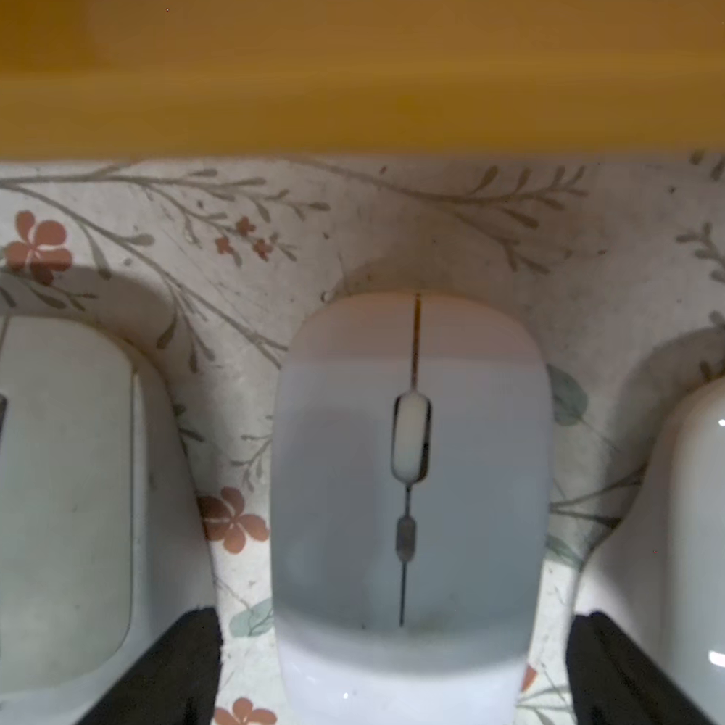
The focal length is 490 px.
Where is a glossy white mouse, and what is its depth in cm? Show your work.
Pixel: (412, 405)
Endpoints: (271, 511), (546, 524)
Size in pixels = √((546 - 271)² + (524 - 511)²) = 275 px
Physical size ≈ 5.5 cm
Distance from the camera = focal length × physical size / size in pixels = 490 × 5.5 / 275 = 9.8 cm
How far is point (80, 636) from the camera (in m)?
0.094
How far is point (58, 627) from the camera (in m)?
0.093
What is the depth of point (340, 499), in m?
0.095
